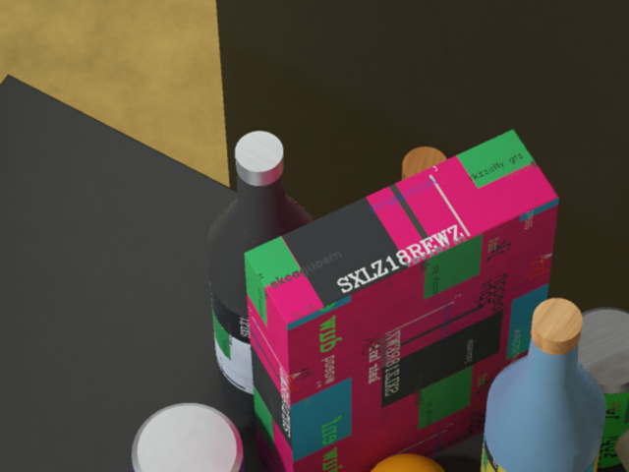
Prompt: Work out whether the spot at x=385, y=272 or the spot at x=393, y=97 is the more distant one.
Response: the spot at x=393, y=97

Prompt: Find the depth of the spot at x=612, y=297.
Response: 2.57 m

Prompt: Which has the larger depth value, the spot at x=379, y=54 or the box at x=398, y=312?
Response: the spot at x=379, y=54

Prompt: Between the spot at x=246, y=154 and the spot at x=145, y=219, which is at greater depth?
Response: the spot at x=145, y=219

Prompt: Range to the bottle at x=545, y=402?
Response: 1.77 m

